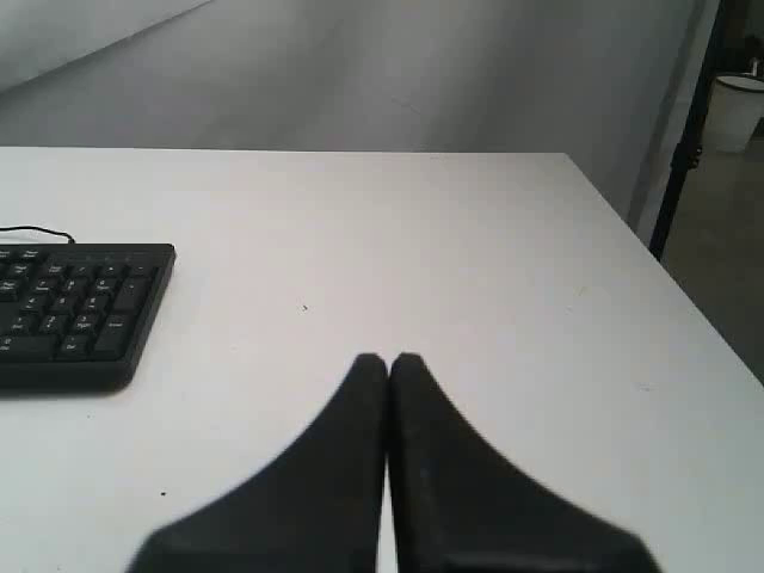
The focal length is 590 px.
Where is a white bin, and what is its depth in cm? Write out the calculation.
Position in the image: (739, 110)
Endpoints: (727, 152), (743, 74)
Size in the image = √((743 - 727)² + (152 - 74)²) = 80 px
True size ≈ 37.0 cm
Distance from the camera = focal length · true size / size in the image = 590 · 37.0 / 80 = 272.9 cm
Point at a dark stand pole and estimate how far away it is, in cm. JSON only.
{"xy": [695, 129], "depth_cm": 86.8}
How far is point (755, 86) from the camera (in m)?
2.749
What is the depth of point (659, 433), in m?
0.341
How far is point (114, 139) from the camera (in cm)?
87.2
